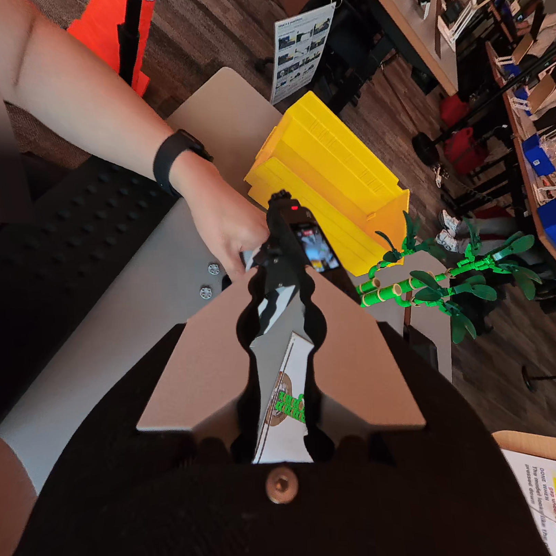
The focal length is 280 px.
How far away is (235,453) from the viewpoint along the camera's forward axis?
31.4 centimetres

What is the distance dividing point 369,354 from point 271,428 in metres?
0.32

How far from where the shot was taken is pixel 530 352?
278.7 cm

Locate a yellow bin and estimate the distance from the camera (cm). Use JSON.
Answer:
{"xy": [331, 184], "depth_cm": 61.7}

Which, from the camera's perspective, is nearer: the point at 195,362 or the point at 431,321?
the point at 195,362

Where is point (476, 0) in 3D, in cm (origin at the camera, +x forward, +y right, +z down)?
(139.7, 97.4, -134.2)

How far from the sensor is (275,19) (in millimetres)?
2236

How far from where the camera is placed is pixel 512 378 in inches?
93.03

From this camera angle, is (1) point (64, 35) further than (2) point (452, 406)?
Yes

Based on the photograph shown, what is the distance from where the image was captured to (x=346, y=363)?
0.255 feet

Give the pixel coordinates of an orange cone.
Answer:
(110, 17)

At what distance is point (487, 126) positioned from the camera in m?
3.13

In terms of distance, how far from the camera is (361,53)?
5.206 feet

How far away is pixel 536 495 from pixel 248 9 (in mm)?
2819

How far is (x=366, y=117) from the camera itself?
2.55 metres

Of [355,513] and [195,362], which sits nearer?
[355,513]

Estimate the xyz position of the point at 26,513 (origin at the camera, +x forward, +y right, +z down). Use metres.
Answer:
(0.191, -0.177, 0.167)

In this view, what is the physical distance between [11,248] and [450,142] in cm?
413.8

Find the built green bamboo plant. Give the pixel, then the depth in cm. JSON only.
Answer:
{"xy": [435, 286], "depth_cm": 27.7}

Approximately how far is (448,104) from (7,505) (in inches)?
195.30
